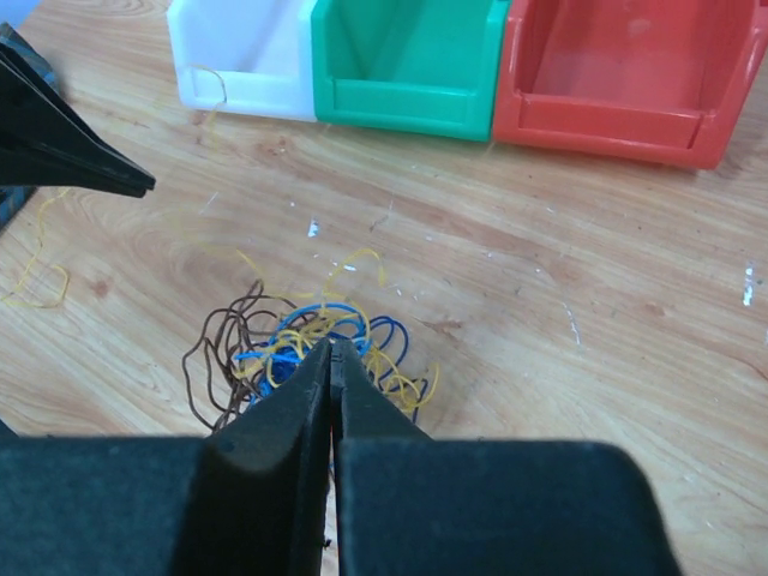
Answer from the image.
**Question:** left or right: which way does the white bin @ [243, 39] go to reach the green bin @ [405, 53]?
**Answer:** Right

**Question:** The green bin @ [405, 53]: which way does the red bin @ [628, 72] have to move to get there, right or left?
**Answer:** Left

